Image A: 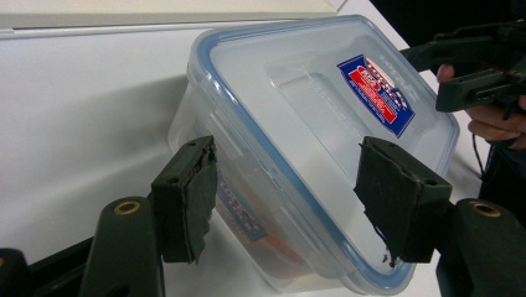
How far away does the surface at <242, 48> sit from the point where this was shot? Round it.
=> Along the camera's viewing axis, the surface at <242, 48> is 13 cm out.
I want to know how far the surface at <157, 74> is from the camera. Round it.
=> From where the picture was taken, the surface at <157, 74> is about 17 cm away.
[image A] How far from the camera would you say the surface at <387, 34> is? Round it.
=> The surface at <387, 34> is at a depth of 46 cm.
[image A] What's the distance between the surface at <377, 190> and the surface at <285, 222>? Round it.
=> Measured in 3D, the distance from the surface at <377, 190> to the surface at <285, 222> is 4 cm.
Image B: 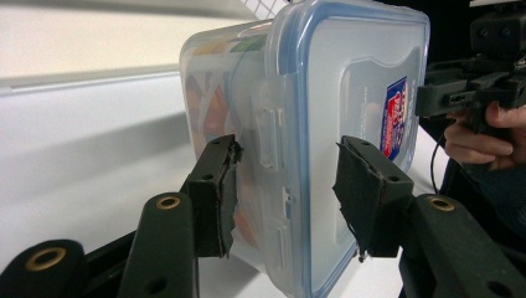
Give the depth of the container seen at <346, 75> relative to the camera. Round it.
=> The distance between the lens and the container seen at <346, 75> is 12 cm.
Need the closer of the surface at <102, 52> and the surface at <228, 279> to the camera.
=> Comparing how far the surface at <102, 52> and the surface at <228, 279> are from the camera, the nearer is the surface at <228, 279>.
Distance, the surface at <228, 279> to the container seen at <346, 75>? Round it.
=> A straight line from the surface at <228, 279> to the container seen at <346, 75> would be 15 cm long.
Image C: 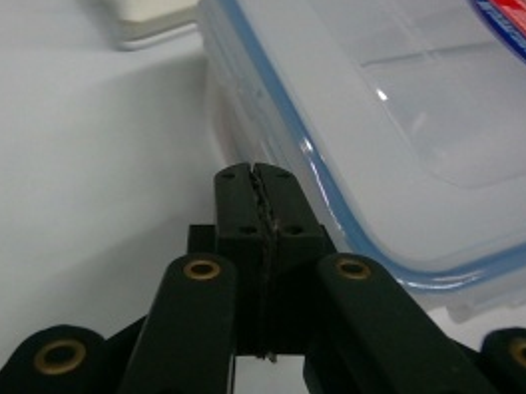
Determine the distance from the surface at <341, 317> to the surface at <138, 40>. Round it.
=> Measured point to point, the surface at <341, 317> and the surface at <138, 40> are 18 cm apart.
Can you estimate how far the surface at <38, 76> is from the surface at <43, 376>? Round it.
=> Measured in 3D, the distance from the surface at <43, 376> to the surface at <38, 76> is 17 cm.
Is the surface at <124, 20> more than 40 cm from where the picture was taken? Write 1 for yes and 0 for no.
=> 0
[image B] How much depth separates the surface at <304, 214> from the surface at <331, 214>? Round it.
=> With the surface at <304, 214> set to zero depth, the surface at <331, 214> sits at 3 cm.
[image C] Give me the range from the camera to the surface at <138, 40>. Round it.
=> Measured from the camera, the surface at <138, 40> is 20 cm away.
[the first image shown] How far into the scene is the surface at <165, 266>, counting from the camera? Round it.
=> From where the picture was taken, the surface at <165, 266> is about 12 cm away.
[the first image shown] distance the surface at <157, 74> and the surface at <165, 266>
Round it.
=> In the real scene, the surface at <157, 74> and the surface at <165, 266> are separated by 12 cm, point to point.
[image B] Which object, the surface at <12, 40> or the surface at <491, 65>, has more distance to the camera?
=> Of the surface at <12, 40> and the surface at <491, 65>, the one sitting further away is the surface at <491, 65>.
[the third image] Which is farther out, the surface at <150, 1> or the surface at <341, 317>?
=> Depth comparison of the surface at <150, 1> and the surface at <341, 317>: the farther is the surface at <150, 1>.
